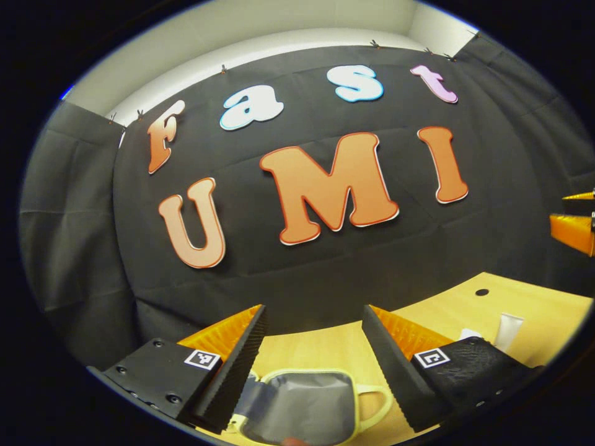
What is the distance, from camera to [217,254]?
0.635 m

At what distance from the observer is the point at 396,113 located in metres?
0.538

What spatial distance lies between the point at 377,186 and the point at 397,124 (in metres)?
0.281

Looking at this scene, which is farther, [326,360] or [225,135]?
[225,135]

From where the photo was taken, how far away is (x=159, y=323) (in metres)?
0.639

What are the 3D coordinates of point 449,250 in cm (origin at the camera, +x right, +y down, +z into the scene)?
(54.4, 11.1, 55.4)

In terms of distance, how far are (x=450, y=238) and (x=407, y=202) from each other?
238mm

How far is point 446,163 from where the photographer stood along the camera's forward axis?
1.703 feet

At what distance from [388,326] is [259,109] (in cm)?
76.3

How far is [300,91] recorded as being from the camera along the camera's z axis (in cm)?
57.6

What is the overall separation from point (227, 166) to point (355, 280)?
2.006 ft

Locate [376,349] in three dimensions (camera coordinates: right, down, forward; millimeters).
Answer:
(48, 91, 94)

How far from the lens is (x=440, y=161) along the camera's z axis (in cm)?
52.3

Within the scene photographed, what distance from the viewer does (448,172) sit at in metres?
0.521

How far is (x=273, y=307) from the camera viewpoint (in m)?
0.647

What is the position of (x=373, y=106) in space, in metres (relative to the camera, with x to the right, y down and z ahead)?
(0.257, -0.471, 0.548)

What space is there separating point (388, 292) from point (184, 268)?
30.24 inches

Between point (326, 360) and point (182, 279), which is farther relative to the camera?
point (182, 279)

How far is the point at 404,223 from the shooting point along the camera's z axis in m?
0.571

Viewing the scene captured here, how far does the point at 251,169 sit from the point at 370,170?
37.8 cm
